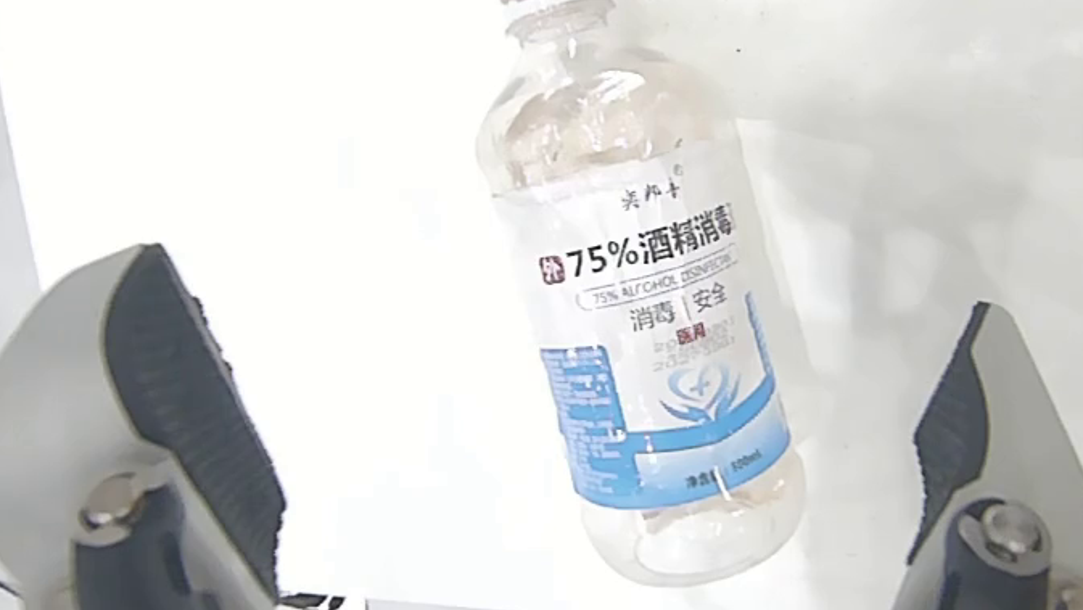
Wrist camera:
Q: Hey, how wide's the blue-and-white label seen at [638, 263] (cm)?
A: 6 cm
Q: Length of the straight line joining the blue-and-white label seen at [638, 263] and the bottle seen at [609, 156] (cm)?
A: 3 cm
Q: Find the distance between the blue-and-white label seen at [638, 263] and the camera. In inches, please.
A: 7 in
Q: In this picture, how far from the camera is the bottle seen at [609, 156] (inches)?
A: 7 in
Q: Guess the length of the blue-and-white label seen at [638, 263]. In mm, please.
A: 89 mm
